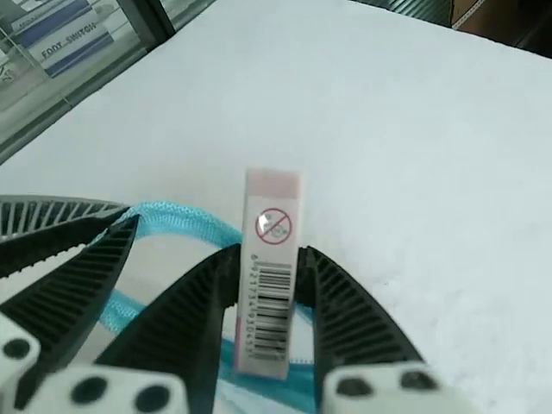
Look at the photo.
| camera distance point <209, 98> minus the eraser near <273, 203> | 13.4 inches |
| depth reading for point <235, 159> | 16.2 inches |
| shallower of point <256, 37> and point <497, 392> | point <497, 392> |
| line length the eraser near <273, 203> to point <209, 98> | 14.8 inches |
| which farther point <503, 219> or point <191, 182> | point <191, 182> |
